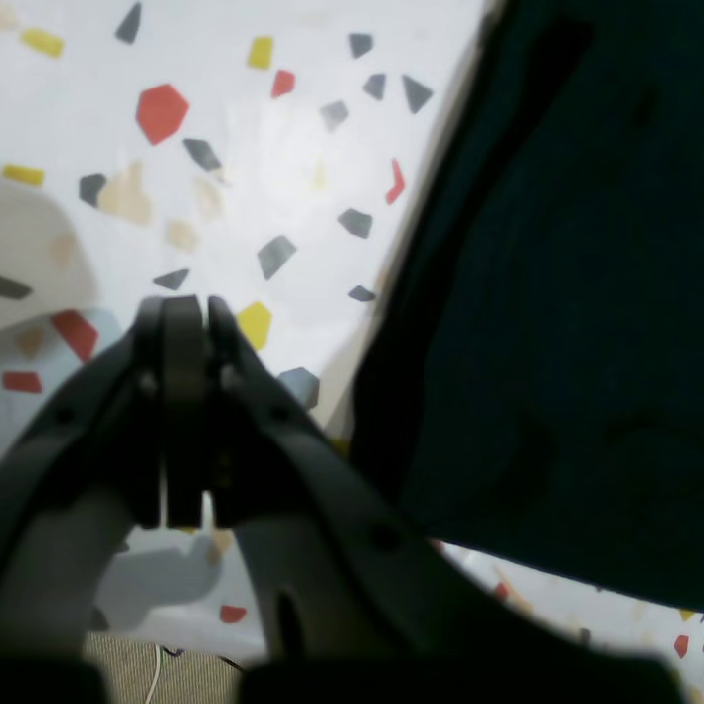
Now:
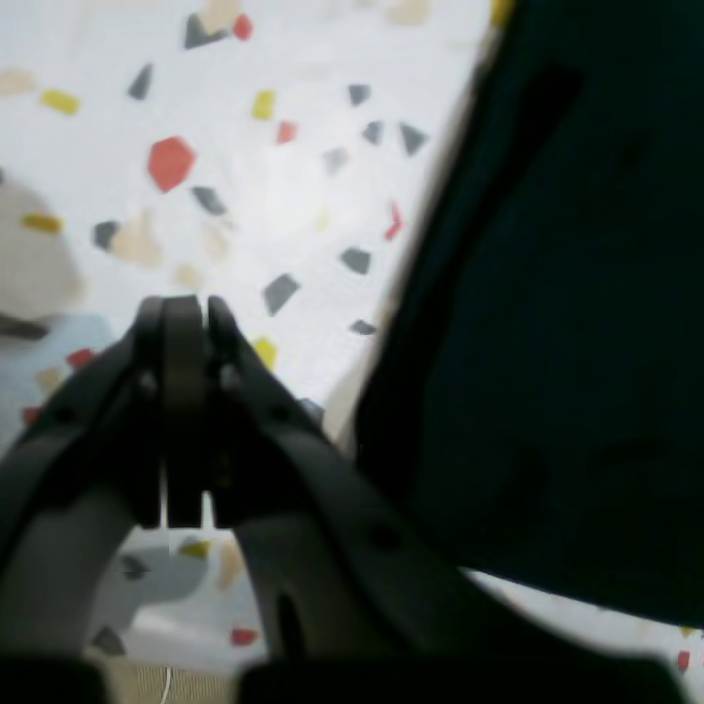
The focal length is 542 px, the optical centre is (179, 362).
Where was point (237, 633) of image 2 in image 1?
[226, 610]
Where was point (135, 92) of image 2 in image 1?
[124, 34]
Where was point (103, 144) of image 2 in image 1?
[90, 90]
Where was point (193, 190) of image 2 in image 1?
[185, 143]
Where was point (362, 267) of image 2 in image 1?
[362, 231]
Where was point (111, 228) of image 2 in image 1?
[98, 181]
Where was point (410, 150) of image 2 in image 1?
[413, 106]
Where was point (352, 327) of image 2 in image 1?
[351, 293]
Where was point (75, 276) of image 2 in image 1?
[59, 232]
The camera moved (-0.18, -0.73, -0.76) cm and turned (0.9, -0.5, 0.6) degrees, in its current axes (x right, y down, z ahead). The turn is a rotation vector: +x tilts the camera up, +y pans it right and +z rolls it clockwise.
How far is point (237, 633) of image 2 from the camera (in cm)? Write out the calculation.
In image 1: (226, 610)
Lens distortion: small
With the camera's turn undone = (226, 610) rotated by (-0.9, 0.5, -0.6) degrees = (234, 620)
Parallax in y = 620 - 633 = -13 px
Pixels from centre = 620 - 362 = 258 px
Depth = (focal length * move down - pixels from centre * move ahead) / parallax = (542 * (-0.73) - 258 * (-0.76)) / (-13) = (-395.66 - (-196.08)) / (-13) = -199.58 / (-13) = 15.4 cm
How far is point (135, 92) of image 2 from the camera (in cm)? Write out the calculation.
In image 1: (124, 34)
Lens distortion: small
With the camera's turn undone = (124, 34) rotated by (-0.9, 0.5, -0.6) degrees = (126, 46)
Parallax in y = 46 - 92 = -46 px
Pixels from centre = 46 - 362 = -316 px
Depth = (focal length * move down - pixels from centre * move ahead) / parallax = (542 * (-0.73) - (-316) * (-0.76)) / (-46) = (-395.66 - 240.16) / (-46) = -635.82 / (-46) = 13.8 cm
